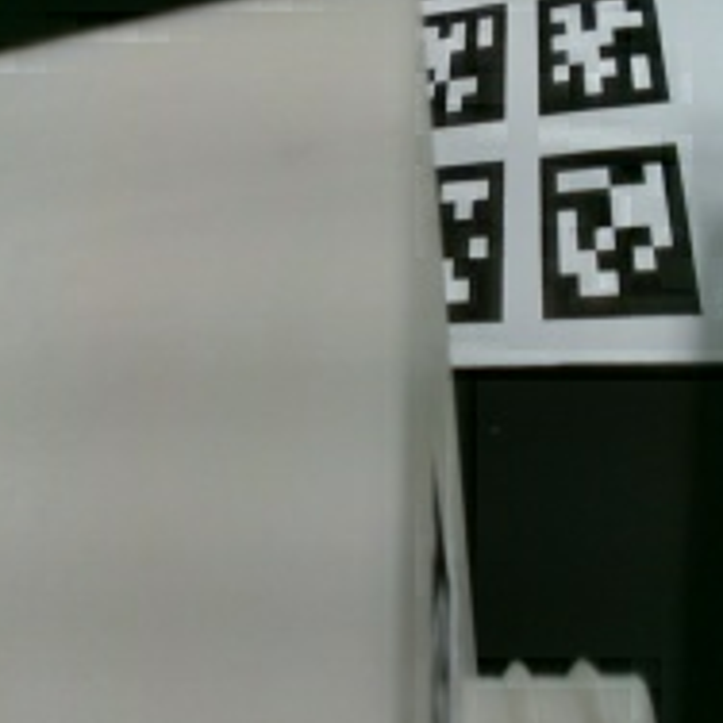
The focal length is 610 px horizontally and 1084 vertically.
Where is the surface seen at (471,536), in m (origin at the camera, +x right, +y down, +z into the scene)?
(0.032, 0.029, 0.175)

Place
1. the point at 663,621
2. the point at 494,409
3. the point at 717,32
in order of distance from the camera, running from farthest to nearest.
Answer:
the point at 717,32 → the point at 494,409 → the point at 663,621

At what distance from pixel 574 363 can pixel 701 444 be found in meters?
0.038

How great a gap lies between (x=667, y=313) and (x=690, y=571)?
52 mm

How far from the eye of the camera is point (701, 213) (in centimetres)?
20.2

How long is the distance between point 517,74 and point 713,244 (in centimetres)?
8.9

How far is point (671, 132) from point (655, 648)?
0.119m

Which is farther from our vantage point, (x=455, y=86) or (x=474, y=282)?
(x=455, y=86)

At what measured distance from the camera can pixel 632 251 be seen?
0.202 meters

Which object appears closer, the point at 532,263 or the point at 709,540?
the point at 709,540

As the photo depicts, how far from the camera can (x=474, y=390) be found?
195mm

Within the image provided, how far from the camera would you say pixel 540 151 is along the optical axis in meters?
0.231

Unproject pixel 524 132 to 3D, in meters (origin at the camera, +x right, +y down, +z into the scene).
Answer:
(0.064, -0.051, 0.238)

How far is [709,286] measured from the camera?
19.0 cm

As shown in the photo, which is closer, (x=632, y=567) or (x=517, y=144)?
(x=632, y=567)

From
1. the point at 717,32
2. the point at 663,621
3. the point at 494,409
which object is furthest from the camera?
the point at 717,32

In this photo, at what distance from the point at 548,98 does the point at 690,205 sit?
0.061 metres

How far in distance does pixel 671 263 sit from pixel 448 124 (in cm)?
9.3

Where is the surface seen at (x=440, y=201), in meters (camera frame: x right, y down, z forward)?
(0.030, -0.035, 0.233)

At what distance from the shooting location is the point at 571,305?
0.199m

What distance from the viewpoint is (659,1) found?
9.87 inches

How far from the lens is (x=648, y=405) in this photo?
178 millimetres

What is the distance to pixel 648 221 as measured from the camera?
206 millimetres
